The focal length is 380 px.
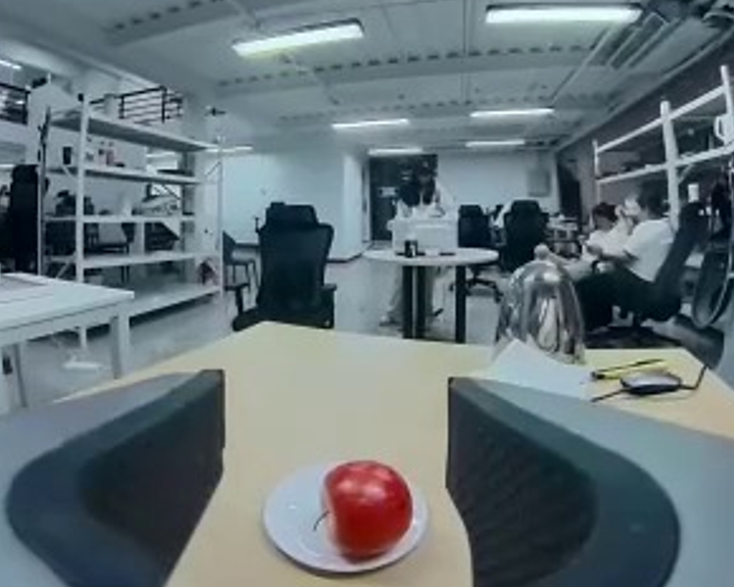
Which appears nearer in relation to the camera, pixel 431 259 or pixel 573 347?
pixel 573 347

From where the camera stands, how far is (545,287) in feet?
1.954

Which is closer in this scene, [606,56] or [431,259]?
[431,259]

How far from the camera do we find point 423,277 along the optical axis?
286.4cm

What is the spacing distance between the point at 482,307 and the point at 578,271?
1.280m

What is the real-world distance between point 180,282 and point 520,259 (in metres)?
3.900

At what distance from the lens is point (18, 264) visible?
2.781 m

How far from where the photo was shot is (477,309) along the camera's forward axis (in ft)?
13.251

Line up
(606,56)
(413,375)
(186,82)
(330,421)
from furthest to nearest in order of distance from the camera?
(186,82) → (606,56) → (413,375) → (330,421)

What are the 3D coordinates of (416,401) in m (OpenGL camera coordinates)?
(0.077, -0.170, -0.612)

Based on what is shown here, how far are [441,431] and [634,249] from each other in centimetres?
259.1

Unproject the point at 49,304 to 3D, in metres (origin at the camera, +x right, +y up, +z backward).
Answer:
(-0.953, -0.083, -0.967)

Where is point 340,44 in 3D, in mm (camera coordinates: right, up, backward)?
(-253, 2546, -3367)

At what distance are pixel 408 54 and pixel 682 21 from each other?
8.901ft

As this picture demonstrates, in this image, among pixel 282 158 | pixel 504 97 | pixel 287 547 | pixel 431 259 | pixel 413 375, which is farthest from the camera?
pixel 282 158

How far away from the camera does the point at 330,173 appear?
5.029m

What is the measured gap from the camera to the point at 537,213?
3997mm

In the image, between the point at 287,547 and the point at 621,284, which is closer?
the point at 287,547

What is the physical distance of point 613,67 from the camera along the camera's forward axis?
326.8cm

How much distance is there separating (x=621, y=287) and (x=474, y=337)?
1.201 m

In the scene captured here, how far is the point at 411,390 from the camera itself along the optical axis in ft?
2.126

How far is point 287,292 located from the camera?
7.957ft

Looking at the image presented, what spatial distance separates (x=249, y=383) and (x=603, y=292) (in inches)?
113.56
